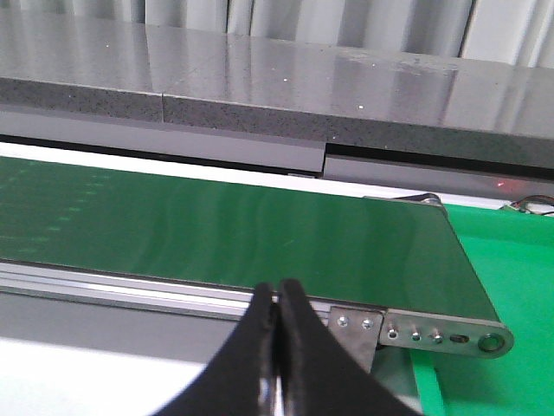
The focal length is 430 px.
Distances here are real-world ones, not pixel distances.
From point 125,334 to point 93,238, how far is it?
7.7 cm

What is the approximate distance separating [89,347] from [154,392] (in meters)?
0.064

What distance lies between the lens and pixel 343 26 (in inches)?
41.40

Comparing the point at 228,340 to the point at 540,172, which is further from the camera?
the point at 540,172

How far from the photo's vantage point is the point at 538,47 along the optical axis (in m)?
1.010

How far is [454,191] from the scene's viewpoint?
589mm

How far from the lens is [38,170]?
39.5 cm

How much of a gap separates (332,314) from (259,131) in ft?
1.086

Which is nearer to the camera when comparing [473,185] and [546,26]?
[473,185]

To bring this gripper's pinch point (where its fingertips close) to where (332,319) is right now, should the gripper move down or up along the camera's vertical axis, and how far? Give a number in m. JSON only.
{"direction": "down", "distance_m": 0.046}

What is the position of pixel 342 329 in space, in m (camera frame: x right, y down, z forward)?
(0.044, 0.085, 0.277)

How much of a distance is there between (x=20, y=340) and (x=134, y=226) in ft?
0.370

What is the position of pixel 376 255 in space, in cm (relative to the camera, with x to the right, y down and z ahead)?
(7.7, 4.3, 32.1)

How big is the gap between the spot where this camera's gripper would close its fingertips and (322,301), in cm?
16.4

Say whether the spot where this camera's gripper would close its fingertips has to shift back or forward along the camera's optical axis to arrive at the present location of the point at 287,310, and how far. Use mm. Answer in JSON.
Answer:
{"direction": "back", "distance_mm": 22}

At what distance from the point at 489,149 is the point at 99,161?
1.638 feet

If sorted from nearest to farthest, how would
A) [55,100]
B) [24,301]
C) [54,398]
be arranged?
[54,398] < [24,301] < [55,100]

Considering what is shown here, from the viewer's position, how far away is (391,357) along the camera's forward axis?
0.324 metres

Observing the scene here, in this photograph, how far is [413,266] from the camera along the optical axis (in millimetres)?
313

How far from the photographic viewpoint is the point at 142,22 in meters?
1.075

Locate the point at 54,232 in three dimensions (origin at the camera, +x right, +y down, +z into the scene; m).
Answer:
(-0.159, 0.025, 0.313)

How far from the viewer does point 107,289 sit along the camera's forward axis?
0.282 meters

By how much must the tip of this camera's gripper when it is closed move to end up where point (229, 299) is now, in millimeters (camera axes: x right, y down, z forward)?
(-32, 34, 160)

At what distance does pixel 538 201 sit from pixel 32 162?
1.964 feet

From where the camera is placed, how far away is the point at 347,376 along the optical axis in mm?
70

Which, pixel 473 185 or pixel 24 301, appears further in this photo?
pixel 473 185

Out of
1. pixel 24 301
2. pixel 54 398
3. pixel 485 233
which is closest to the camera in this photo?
pixel 54 398
